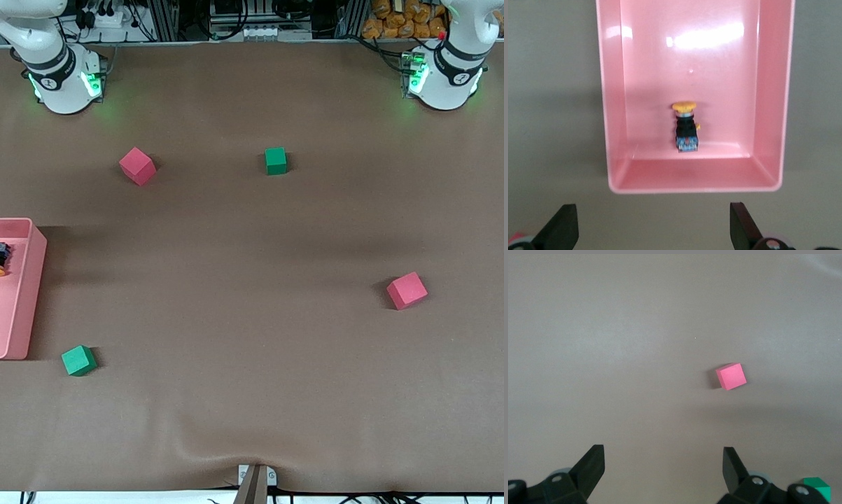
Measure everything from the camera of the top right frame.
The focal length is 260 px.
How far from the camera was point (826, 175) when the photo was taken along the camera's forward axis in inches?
18.45

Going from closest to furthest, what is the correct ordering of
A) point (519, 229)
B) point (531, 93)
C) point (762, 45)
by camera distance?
1. point (762, 45)
2. point (531, 93)
3. point (519, 229)

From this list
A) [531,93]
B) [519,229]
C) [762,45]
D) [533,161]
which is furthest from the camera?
[519,229]

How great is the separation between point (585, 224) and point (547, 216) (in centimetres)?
7.2

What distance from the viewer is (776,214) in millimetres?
488

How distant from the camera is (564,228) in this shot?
13.3cm

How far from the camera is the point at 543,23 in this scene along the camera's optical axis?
1.312 ft

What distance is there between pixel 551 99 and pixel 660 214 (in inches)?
11.12

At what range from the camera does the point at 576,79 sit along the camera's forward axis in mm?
423

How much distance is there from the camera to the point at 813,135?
17.72 inches

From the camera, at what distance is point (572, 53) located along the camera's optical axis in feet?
1.35

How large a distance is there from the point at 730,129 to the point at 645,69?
17.5cm

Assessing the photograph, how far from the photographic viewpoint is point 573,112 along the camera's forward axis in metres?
0.44

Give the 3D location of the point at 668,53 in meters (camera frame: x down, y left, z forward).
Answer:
(-0.116, 0.010, 0.414)

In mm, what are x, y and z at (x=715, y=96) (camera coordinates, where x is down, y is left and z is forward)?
(-48, -67, 432)

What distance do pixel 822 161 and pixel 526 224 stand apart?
555mm

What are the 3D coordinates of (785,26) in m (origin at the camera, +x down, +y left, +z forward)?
(-0.126, -0.141, 0.327)

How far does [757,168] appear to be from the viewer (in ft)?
1.38

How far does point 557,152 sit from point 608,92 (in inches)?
7.19

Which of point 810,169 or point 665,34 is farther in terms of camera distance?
point 810,169

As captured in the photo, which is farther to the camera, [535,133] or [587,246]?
[587,246]

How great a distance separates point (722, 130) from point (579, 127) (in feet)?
0.80

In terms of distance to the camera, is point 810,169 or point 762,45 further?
point 810,169
